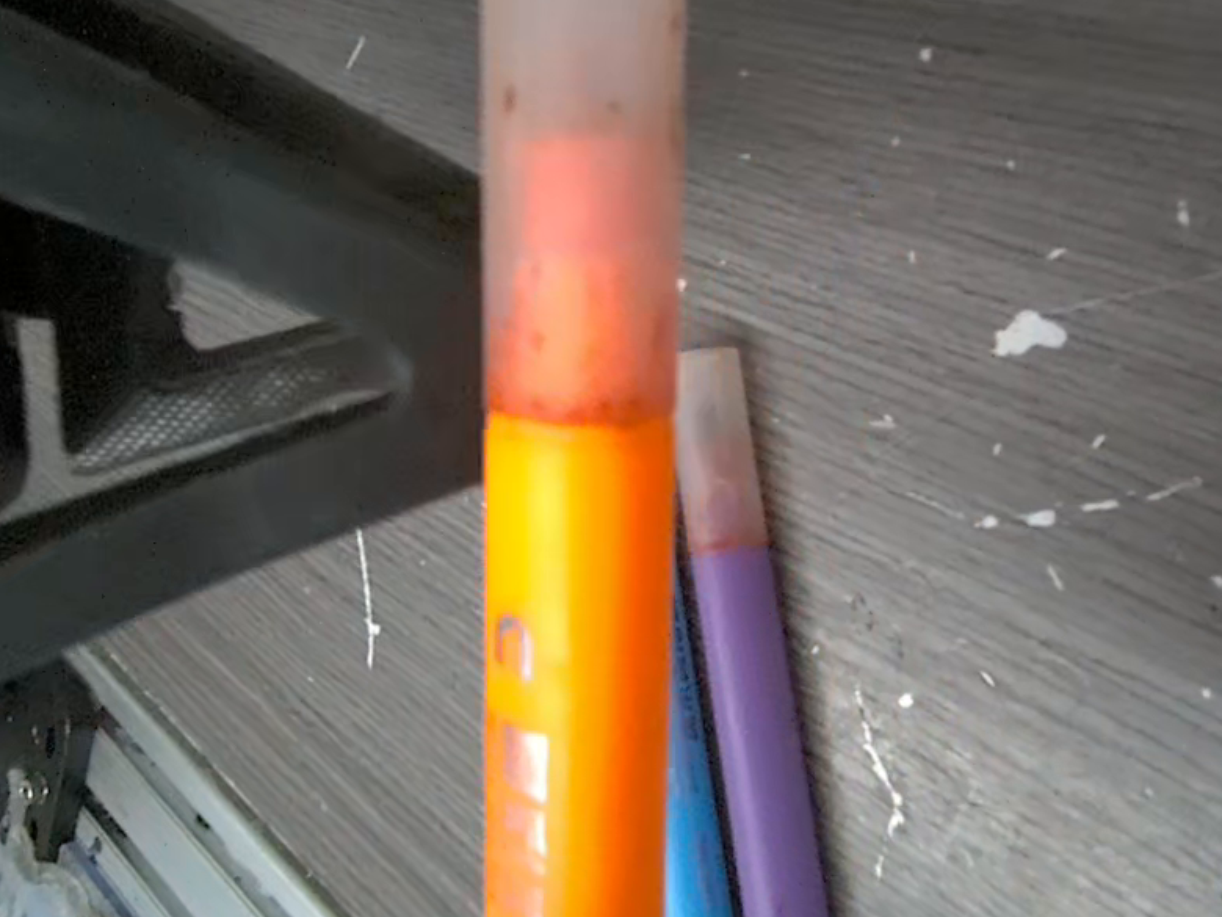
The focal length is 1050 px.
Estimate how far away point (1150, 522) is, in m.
0.163
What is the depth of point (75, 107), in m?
0.083
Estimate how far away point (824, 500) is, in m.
0.197
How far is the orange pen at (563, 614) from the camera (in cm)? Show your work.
True span ≈ 1.4 cm
Edge pixels: (484, 614), (674, 614)
Span in pixels = 674 - 484 = 190 px
Distance = focal length × true span / span in pixels = 1050 × 1.4 / 190 = 7.7 cm
